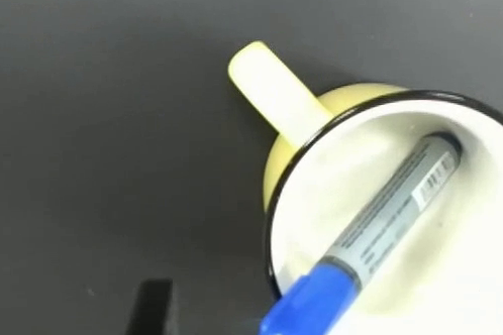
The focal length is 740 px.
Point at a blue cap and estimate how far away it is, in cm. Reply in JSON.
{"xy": [302, 316], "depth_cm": 23.0}
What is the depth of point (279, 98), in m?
0.241
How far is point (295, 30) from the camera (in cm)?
30.5
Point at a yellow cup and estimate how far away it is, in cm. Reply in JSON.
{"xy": [450, 293], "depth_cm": 27.0}
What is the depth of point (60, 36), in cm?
30.3
